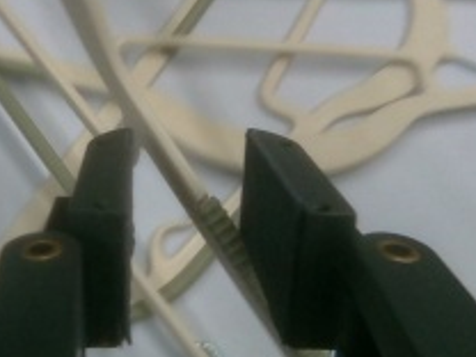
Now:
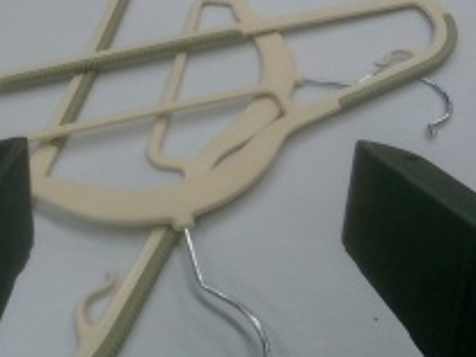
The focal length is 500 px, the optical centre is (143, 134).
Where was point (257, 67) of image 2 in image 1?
[403, 26]
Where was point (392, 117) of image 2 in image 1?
out of view
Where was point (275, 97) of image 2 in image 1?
[415, 68]
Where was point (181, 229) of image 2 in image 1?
hidden
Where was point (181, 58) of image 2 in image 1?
out of view
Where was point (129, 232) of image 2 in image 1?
[223, 174]
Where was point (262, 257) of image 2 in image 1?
hidden
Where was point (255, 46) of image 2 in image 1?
[408, 1]
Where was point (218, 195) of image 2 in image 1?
[326, 163]
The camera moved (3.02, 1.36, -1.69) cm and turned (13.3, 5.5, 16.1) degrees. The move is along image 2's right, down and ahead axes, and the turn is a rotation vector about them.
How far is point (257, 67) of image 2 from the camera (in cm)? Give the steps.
In image 1: (403, 26)
Lens distortion: small
Corrected for the turn = (403, 26) rotated by (-13.3, -5.5, -16.1) degrees = (316, 88)
Shift in x = 316 − 257 = 59 px
Pixels from centre = 316 − 143 = 173 px
Depth = (focal length × move right − pixels from centre × move ahead) / shift = (500 × 3.02 − 173 × (-1.69)) / 59 = (1510 − (-292.37)) / 59 = 1802.37 / 59 = 30.5 cm
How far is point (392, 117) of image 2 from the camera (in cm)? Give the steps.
In image 1: out of view, so can't triangulate
Depth ≈ 26.3 cm
